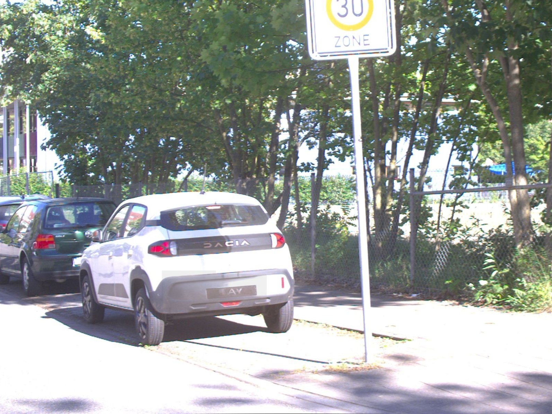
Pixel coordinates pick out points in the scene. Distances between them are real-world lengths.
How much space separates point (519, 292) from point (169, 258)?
12.7 ft

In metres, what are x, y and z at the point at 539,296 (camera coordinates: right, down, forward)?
(2.72, 0.92, 12.24)

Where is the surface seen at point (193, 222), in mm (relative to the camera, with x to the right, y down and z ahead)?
(-805, 150, 11561)

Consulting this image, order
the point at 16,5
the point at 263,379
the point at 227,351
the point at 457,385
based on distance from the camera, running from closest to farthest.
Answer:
the point at 457,385
the point at 263,379
the point at 227,351
the point at 16,5

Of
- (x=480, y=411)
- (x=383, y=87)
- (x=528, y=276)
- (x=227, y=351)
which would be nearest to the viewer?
(x=480, y=411)

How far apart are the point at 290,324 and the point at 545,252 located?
2.94 m

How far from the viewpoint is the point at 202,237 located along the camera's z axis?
11467 millimetres

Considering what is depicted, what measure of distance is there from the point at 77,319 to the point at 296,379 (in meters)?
5.94

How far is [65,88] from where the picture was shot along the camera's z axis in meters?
30.9

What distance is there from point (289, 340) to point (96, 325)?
3186mm

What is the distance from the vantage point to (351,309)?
1369 cm

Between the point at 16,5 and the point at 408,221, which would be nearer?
the point at 408,221

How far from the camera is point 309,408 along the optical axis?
26.7 ft

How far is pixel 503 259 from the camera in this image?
12.9 meters

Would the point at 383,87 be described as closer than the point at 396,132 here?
Yes

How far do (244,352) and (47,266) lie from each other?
286 inches

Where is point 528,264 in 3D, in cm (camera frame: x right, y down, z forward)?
(271, 61, 1269)

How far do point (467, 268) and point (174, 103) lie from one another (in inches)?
464

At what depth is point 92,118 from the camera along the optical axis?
2797cm

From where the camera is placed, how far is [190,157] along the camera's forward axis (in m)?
27.9

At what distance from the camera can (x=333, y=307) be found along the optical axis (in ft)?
46.2

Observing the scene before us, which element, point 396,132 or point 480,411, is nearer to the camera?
point 480,411

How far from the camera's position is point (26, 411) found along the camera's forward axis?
27.1 ft
